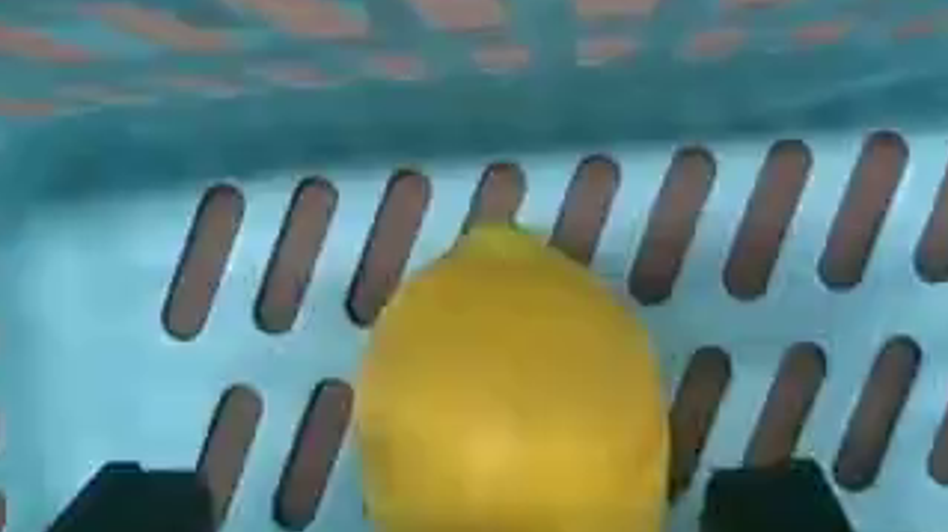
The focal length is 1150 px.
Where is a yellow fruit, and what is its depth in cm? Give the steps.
Location: (515, 441)
Edges: (361, 447), (667, 447)
Span in the image = 667 − 361 = 306 px
Real span ≈ 5.9 cm
Distance from the camera = focal length × real span ÷ span in the image = 1150 × 5.9 ÷ 306 = 22.2 cm
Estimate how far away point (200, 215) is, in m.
0.270
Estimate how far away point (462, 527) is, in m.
0.212
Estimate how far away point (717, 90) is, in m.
0.262
